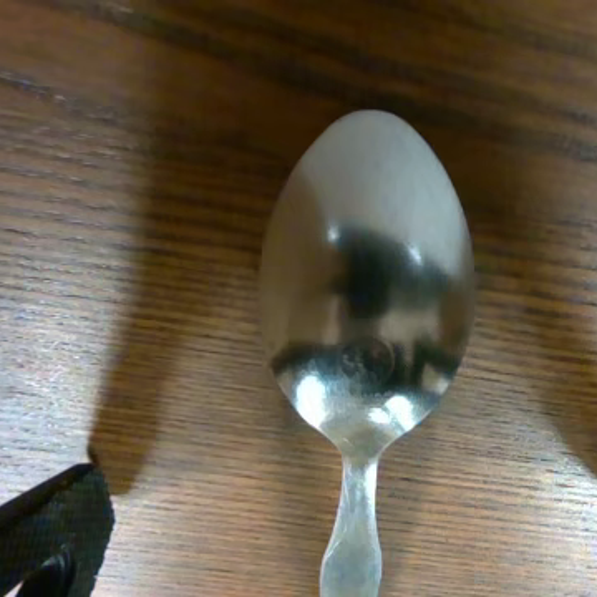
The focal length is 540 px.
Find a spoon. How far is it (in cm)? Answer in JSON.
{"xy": [365, 254], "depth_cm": 6.6}
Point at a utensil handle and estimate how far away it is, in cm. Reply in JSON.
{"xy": [352, 569], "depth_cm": 8.9}
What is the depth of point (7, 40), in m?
0.06
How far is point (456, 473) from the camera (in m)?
0.10
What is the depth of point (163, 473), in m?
0.10
